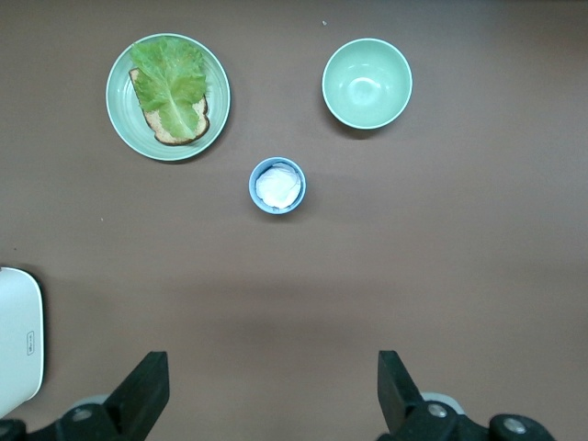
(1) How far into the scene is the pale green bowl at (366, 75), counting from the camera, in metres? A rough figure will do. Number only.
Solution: 0.57
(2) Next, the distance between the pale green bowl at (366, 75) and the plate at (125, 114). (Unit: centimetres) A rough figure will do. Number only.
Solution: 40
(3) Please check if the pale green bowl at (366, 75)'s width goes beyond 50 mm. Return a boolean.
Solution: true
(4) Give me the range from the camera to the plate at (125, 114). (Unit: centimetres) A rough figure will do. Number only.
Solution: 58
